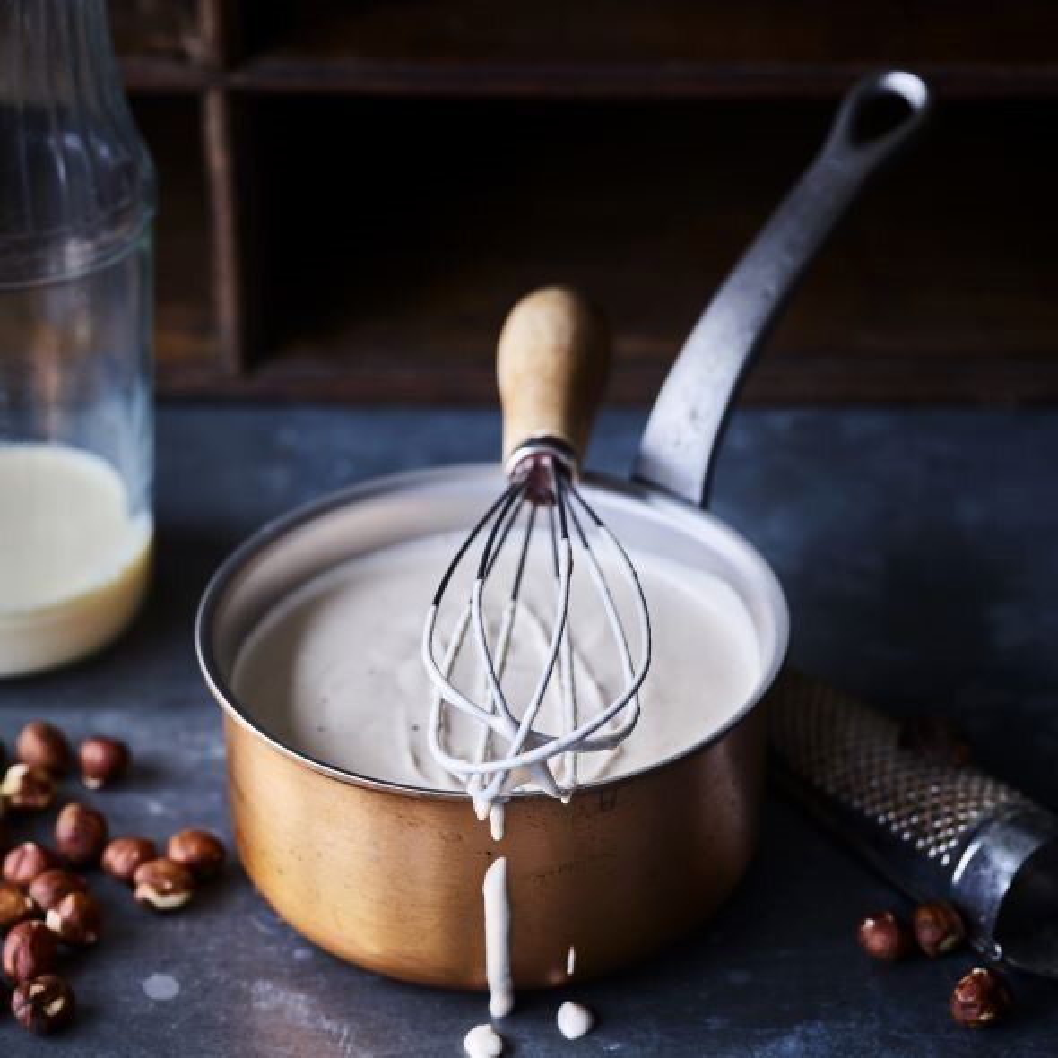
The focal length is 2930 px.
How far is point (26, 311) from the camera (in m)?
0.776
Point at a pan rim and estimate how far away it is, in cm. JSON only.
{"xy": [442, 474], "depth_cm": 75.2}
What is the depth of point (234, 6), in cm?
84.1
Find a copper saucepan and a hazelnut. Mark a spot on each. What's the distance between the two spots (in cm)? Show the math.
Copper saucepan: pixel (619, 825), depth: about 64.3 cm
Hazelnut: pixel (935, 739), depth: about 73.1 cm
Gap in the image plane: about 8.2 cm
Depth gap = 73.1 - 64.3 = 8.8 cm
Total distance = sqrt(gap in the image plane^2 + depth gap^2) = sqrt(8.2^2 + 8.8^2) = 12.0 cm
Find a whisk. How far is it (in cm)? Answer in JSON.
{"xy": [572, 538], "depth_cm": 75.1}
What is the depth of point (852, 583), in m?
0.834
